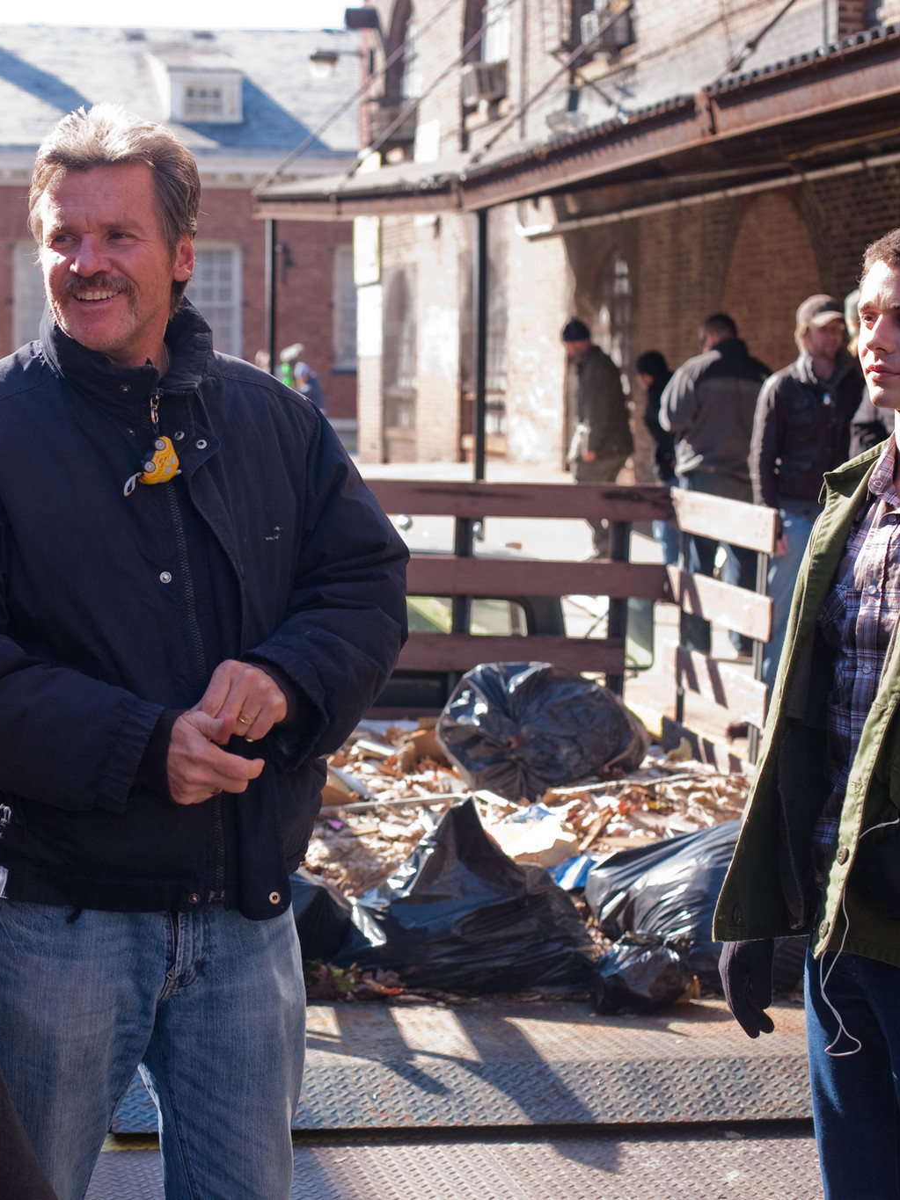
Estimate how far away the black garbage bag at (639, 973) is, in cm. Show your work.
Edges: (592, 985), (700, 985)
Actual size ≈ 30.3 cm
Size in pixels = 700 − 592 = 108 px
Focal length ≈ 1620 px
Distance = focal length × actual size ÷ size in pixels = 1620 × 30.3 ÷ 108 = 454.5 cm
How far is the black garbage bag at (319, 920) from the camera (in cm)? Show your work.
Edges: (305, 871), (313, 960)
Actual size ≈ 26.1 cm
Size in pixels = √((313 − 305)² + (960 − 871)²) = 89 px
Distance = focal length × actual size ÷ size in pixels = 1620 × 26.1 ÷ 89 = 475.1 cm
